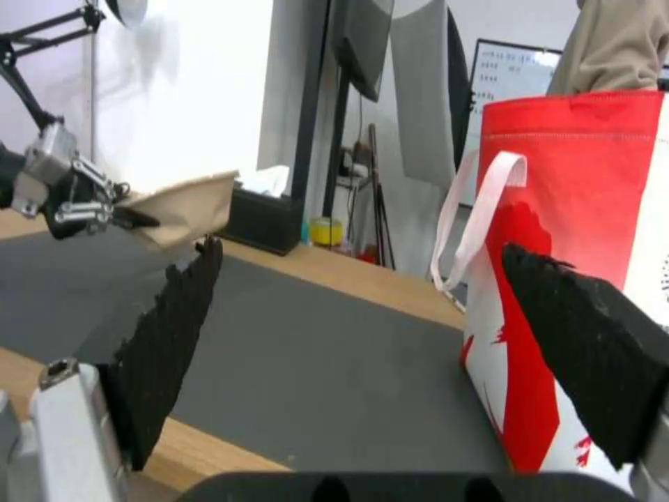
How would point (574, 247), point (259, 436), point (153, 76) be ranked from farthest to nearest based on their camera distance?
1. point (153, 76)
2. point (259, 436)
3. point (574, 247)

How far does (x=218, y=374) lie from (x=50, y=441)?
0.352m

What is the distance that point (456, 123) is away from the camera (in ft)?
5.572

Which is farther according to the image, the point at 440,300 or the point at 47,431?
the point at 440,300

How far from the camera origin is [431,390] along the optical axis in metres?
0.452

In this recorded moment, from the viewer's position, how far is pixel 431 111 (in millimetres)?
1715

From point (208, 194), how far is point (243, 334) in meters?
0.164

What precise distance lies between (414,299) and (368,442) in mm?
400

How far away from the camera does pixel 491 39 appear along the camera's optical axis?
2.623 m

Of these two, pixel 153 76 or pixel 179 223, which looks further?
pixel 153 76

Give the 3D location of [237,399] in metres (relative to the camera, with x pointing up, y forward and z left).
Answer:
(-0.119, 0.365, 0.104)

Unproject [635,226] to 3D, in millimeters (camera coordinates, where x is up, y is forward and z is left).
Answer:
(15, 249, -226)

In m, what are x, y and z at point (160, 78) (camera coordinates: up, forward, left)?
(0.364, 0.931, 0.483)

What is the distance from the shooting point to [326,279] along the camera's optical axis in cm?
71.1

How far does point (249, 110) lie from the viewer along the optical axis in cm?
90.0

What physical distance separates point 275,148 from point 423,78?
39.82 inches

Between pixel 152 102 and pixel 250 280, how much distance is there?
60.1 centimetres

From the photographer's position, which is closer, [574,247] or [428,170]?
[574,247]

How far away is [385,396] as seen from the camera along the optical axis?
423 millimetres

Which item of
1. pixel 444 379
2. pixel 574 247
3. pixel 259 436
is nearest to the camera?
pixel 574 247

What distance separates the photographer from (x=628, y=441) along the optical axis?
0.075 m

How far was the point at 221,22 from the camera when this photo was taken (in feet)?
2.862

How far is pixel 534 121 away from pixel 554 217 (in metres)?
0.068
